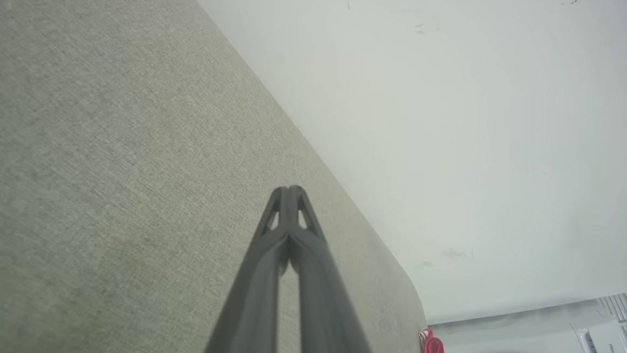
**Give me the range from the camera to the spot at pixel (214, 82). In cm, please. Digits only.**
28.5

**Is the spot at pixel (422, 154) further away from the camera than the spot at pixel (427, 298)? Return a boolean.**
false

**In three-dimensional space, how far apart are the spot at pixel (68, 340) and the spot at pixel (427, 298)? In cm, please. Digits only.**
120.5

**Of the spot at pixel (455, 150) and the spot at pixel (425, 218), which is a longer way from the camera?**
spot at pixel (425, 218)

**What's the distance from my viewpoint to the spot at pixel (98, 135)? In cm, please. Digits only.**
15.5

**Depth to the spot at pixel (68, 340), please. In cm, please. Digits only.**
11.3

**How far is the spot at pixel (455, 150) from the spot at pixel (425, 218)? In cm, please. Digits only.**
24.2

